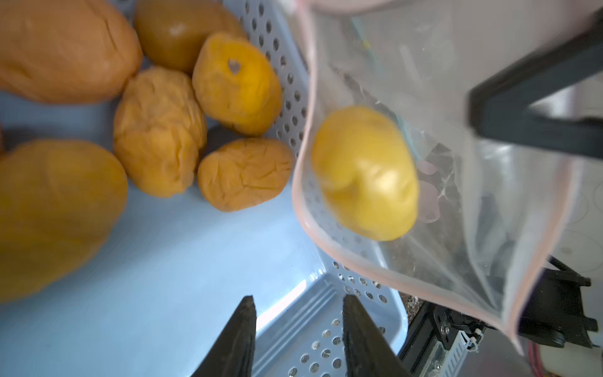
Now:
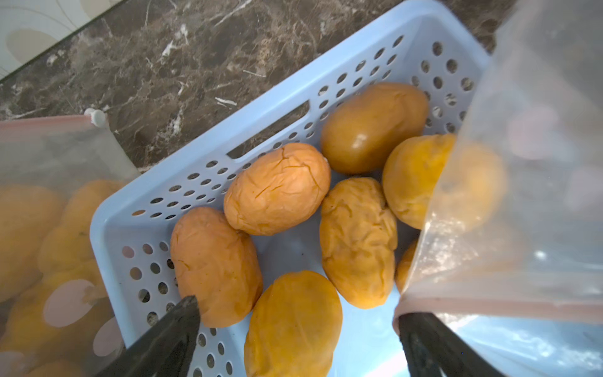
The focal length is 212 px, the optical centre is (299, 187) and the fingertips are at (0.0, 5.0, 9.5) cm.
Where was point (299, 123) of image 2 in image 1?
out of view
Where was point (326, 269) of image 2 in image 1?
[115, 148]
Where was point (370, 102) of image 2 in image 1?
[193, 1]
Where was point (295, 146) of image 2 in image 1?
out of view
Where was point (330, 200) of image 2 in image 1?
[135, 79]
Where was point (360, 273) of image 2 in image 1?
[152, 147]
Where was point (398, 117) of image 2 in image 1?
[215, 25]
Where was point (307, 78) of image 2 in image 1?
out of view
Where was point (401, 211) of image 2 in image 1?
[201, 93]
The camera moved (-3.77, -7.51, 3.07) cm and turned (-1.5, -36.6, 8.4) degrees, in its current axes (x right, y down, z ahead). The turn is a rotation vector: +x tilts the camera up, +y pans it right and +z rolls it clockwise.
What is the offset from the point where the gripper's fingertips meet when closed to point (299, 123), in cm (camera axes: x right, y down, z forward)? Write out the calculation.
Match in image 1: out of view, so can't triangulate
Depth ≈ 16.1 cm
Right of the camera ≈ 0.1 cm
Down from the camera ≈ -4.6 cm
From the fingertips = (right, down, depth) - fingertips = (0.1, -4.6, 16.1) - (0.0, 5.0, 9.5) = (0.1, -9.6, 6.6) cm
Between the fingers? no
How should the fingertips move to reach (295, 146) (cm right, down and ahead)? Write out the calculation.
Match in image 1: out of view, so can't triangulate
Depth ≈ 15.1 cm
Right of the camera ≈ -0.3 cm
Down from the camera ≈ -2.7 cm
From the fingertips = (right, down, depth) - fingertips = (-0.3, -2.7, 15.1) - (0.0, 5.0, 9.5) = (-0.3, -7.7, 5.6) cm
Between the fingers? no
